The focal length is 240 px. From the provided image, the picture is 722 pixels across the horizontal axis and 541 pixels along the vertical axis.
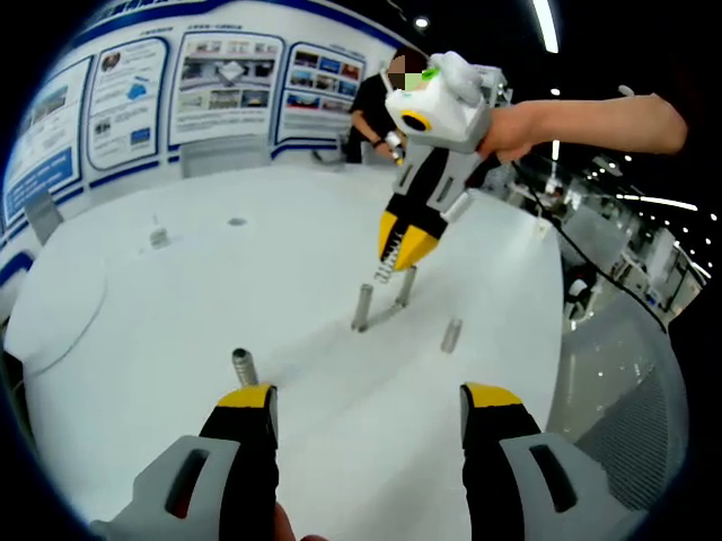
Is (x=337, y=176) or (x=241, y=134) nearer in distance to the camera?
(x=337, y=176)

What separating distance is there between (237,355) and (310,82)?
249.9 centimetres

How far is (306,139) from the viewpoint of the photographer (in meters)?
2.08

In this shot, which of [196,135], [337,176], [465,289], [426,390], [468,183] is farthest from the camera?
[196,135]

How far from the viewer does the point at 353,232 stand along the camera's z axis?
1.526 ft

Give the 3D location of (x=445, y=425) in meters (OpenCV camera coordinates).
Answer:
(0.071, 0.133, 0.174)

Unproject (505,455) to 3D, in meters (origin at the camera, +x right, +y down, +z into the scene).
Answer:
(0.042, 0.054, 0.047)

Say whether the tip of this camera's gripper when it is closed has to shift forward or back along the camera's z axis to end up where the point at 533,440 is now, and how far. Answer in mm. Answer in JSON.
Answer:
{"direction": "back", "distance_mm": 66}

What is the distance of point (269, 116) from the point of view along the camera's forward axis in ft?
5.48

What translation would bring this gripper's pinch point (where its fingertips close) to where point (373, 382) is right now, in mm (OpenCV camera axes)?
(5, 40, 91)

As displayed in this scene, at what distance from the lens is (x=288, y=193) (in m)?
0.62

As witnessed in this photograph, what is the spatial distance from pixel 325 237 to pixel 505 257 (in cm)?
43.5

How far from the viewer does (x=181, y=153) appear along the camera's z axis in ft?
2.10

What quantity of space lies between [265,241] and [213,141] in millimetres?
745

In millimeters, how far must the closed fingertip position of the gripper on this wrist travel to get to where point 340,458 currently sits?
86

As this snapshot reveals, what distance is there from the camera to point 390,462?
0.468 feet

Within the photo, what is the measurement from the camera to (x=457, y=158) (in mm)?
177

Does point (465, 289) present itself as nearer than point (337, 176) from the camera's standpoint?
Yes

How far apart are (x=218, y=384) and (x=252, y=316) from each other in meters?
0.09

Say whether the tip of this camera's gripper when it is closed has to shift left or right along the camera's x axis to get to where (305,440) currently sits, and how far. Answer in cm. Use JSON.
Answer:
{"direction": "left", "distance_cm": 5.0}

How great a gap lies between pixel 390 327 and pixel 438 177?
170 millimetres

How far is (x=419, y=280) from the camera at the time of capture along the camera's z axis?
1.195ft

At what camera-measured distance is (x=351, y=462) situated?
0.14 m

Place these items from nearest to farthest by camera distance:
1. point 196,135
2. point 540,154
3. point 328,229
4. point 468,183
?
point 468,183 → point 328,229 → point 196,135 → point 540,154

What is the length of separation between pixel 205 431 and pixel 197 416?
0.458 ft

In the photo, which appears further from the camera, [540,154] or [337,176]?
[540,154]

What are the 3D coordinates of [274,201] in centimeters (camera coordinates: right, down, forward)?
(-22.7, -18.8, 55.2)
